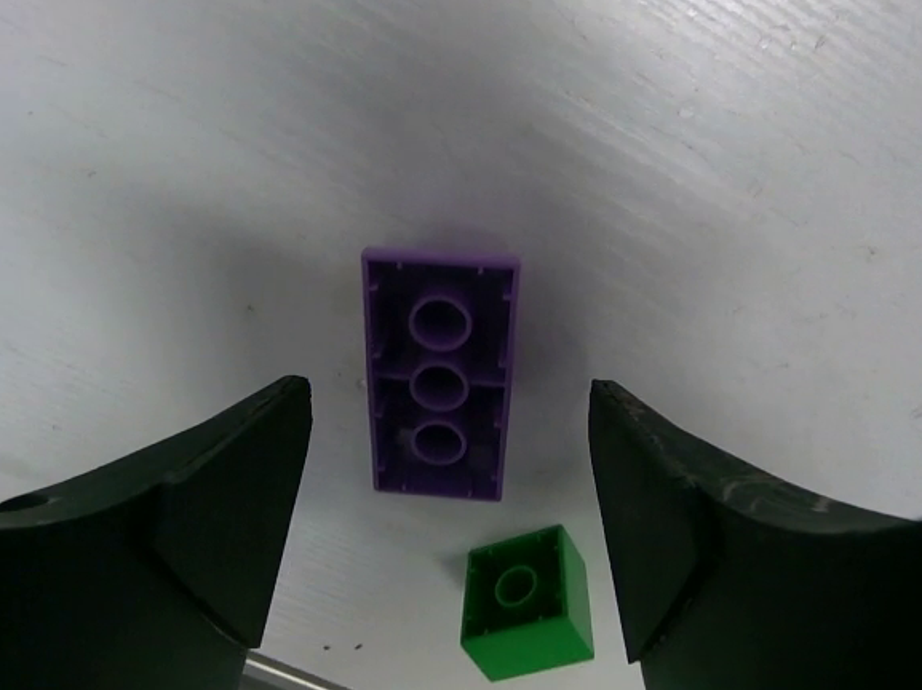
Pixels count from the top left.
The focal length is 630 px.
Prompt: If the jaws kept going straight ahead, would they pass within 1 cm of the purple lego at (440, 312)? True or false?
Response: false

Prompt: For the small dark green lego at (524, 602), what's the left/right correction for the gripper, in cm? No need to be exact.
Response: Something like 2 cm right.

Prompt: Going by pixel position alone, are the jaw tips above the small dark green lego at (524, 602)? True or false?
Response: True.

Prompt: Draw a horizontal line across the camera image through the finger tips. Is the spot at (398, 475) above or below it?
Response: In the camera image, the spot at (398, 475) is below the finger tips.

